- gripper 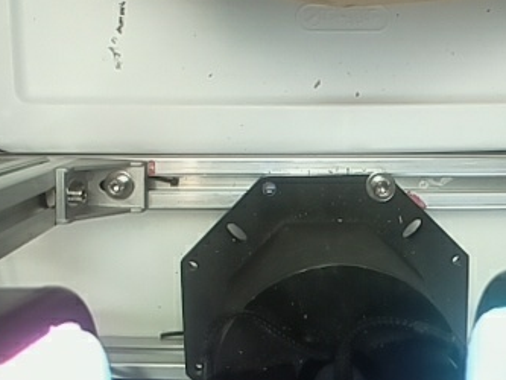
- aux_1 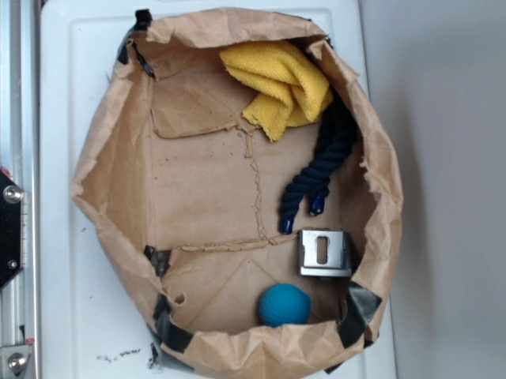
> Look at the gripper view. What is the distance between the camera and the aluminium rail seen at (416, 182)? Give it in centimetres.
26.4
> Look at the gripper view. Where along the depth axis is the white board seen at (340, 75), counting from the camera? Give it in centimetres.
25.5
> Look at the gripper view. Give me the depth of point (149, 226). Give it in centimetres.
28.8
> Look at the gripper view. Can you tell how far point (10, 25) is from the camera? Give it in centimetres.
26.0
